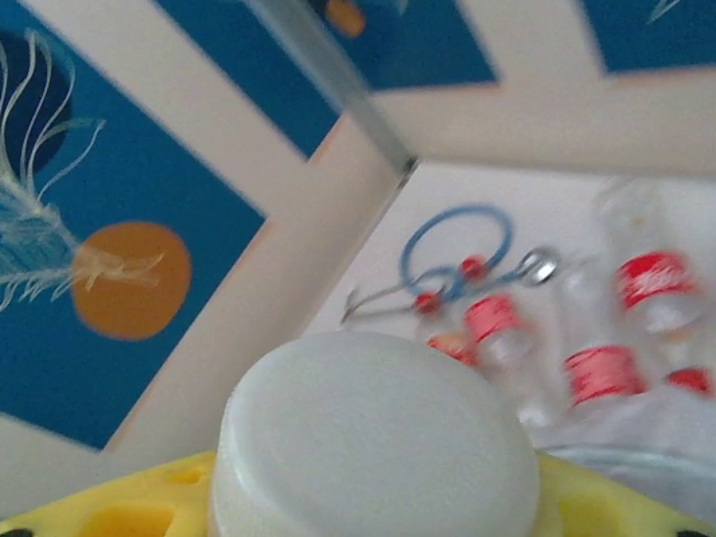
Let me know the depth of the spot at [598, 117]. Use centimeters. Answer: 60.3 centimeters
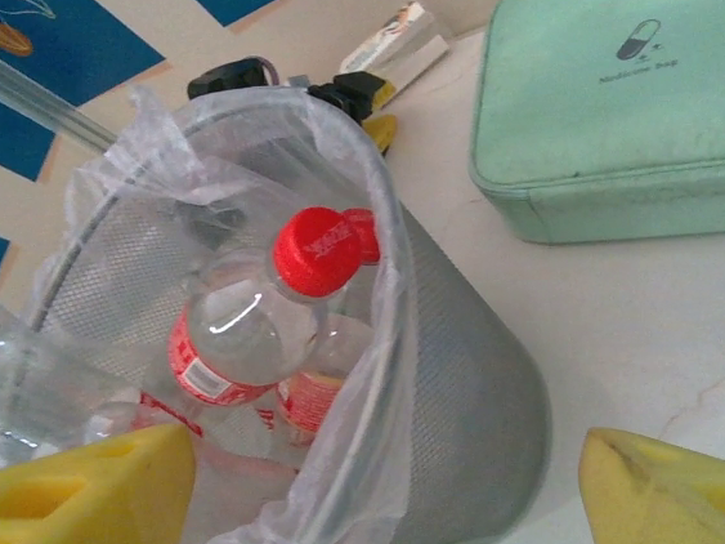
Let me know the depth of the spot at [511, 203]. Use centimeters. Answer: 39.1 centimeters
